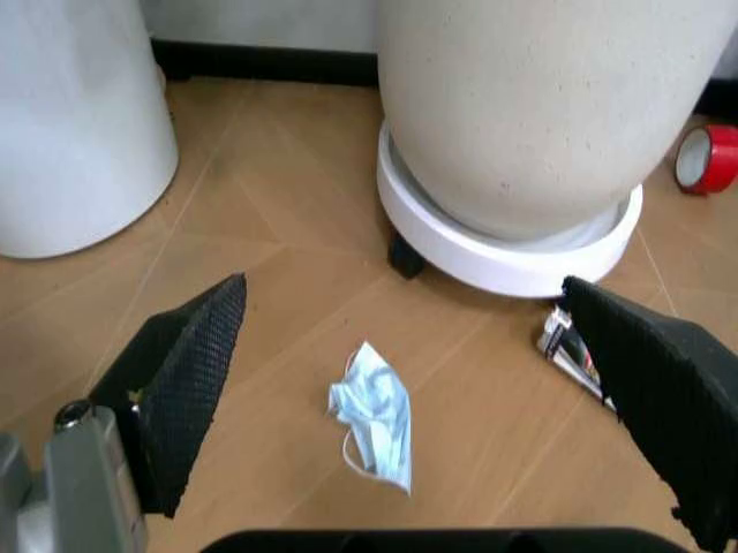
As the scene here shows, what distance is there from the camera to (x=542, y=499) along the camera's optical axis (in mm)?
408

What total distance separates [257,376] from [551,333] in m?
0.381

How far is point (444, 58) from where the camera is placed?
1.231 feet

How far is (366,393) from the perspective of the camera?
456 millimetres

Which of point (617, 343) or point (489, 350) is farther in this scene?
point (489, 350)

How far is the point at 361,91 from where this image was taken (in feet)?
2.923

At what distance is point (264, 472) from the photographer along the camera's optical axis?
0.427 m

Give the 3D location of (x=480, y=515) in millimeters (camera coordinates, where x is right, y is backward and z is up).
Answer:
(122, -400, -189)

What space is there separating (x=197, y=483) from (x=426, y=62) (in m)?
0.430

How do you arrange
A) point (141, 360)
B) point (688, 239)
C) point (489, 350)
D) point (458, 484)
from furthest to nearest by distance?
1. point (688, 239)
2. point (489, 350)
3. point (458, 484)
4. point (141, 360)

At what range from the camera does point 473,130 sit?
389 mm

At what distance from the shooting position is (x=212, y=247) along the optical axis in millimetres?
618

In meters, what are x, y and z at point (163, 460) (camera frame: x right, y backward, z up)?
(-0.041, -0.075, -0.027)

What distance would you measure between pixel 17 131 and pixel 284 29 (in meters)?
0.546

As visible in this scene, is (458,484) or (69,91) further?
(69,91)

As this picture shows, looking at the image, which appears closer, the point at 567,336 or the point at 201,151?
the point at 567,336

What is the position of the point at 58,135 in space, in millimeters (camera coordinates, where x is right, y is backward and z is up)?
(-435, -520, 154)

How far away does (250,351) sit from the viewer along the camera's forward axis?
20.16 inches

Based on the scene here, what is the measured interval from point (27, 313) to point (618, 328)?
72.7 centimetres

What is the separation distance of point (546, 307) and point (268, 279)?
41.7cm

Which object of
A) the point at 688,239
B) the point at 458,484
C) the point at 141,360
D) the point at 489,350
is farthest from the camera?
the point at 688,239

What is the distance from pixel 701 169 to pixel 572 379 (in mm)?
423

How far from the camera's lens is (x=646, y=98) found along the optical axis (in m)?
0.341
